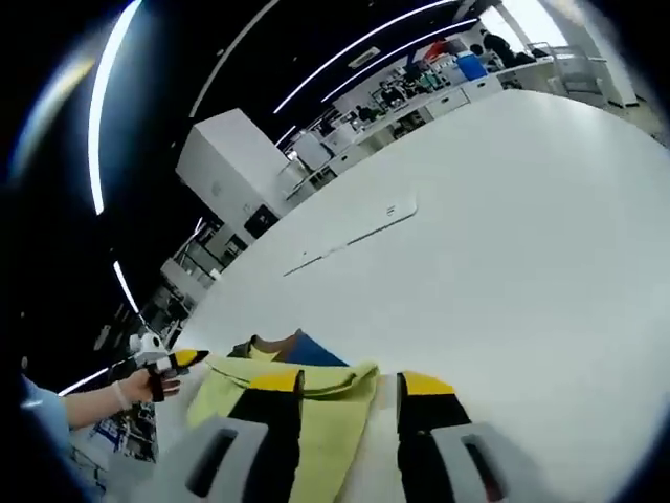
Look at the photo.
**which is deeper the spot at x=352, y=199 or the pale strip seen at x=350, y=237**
the spot at x=352, y=199

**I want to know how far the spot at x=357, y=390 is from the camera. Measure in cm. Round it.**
14 cm

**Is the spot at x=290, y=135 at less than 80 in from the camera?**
no

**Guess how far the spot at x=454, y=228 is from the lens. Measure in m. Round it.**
0.21 m

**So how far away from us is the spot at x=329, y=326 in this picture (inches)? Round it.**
9 in

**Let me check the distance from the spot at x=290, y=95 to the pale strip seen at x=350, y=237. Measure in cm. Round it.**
485 cm

